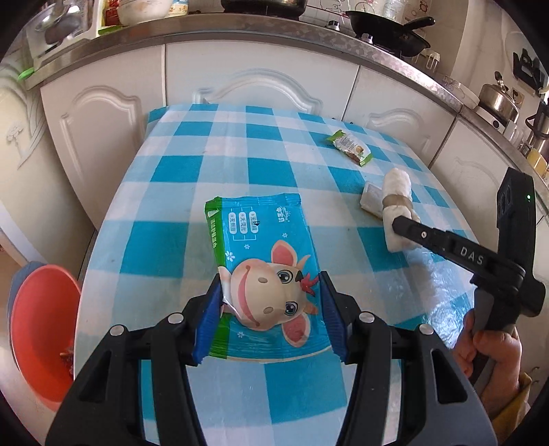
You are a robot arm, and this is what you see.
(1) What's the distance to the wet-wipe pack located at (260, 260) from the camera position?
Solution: 12.5 cm
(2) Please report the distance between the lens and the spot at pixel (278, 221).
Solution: 14.5 cm
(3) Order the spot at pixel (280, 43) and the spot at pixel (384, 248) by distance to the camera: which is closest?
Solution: the spot at pixel (384, 248)
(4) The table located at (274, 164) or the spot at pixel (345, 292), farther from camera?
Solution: the table located at (274, 164)
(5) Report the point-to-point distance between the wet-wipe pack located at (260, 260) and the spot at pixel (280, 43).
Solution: 41.2 cm
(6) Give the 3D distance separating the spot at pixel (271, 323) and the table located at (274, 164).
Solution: 20.3 cm
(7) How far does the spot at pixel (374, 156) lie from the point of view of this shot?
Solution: 35.2 cm
